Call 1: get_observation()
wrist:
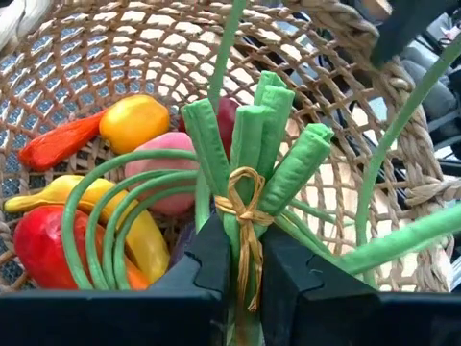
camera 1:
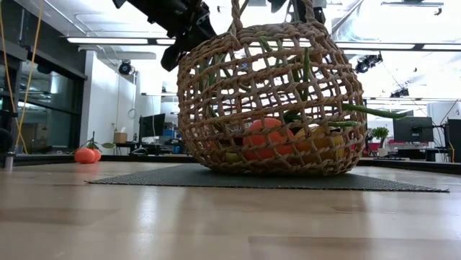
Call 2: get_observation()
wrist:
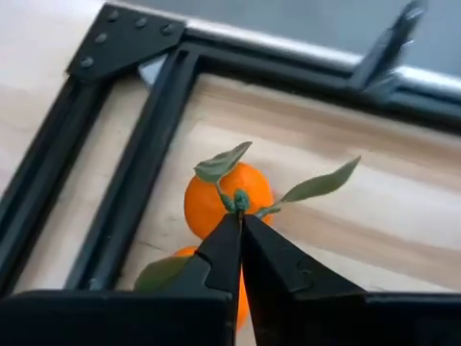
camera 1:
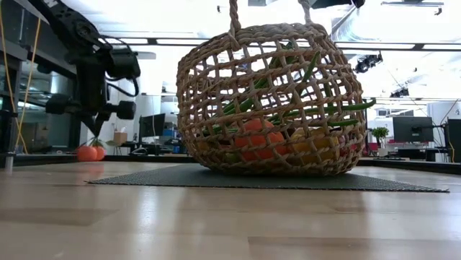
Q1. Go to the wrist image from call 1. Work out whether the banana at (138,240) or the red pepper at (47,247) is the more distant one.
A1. The banana, by depth.

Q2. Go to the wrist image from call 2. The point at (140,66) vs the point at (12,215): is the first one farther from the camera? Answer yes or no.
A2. yes

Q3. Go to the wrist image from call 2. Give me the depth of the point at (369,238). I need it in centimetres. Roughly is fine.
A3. Estimated at 21 cm.

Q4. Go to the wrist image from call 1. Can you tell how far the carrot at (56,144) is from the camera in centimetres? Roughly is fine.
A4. Close to 26 cm.

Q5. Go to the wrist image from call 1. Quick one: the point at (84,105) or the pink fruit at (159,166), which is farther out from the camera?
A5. The point at (84,105).

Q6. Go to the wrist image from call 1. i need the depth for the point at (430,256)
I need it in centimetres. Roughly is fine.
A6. It's about 19 cm away.

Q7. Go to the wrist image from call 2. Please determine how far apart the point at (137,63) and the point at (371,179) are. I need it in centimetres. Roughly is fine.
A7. It's about 20 cm.

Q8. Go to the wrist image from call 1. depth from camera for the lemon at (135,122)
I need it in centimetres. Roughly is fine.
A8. Roughly 29 cm.

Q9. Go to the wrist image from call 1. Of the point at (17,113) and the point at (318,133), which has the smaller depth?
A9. I'd say the point at (318,133).

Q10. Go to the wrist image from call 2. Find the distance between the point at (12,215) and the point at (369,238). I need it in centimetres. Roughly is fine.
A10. 25 cm

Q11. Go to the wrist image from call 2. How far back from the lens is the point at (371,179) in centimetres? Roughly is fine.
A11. That's 22 cm.

